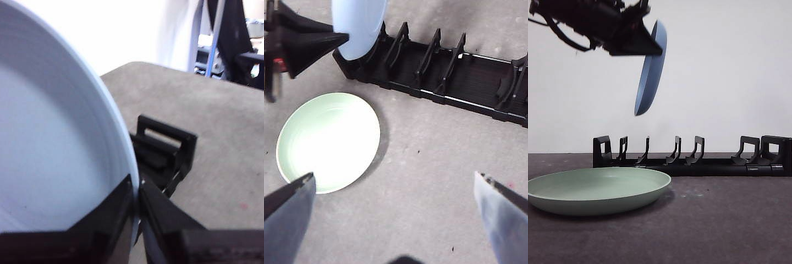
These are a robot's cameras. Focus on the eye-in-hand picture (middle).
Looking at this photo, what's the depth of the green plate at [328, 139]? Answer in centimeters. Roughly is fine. Approx. 58 cm.
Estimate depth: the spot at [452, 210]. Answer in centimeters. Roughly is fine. Approx. 48 cm.
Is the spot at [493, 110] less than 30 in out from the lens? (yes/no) Yes.
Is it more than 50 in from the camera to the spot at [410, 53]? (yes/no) No.
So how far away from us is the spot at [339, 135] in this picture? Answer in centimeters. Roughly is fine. Approx. 58 cm.
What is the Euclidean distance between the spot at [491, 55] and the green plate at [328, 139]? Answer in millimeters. Approx. 355 mm.
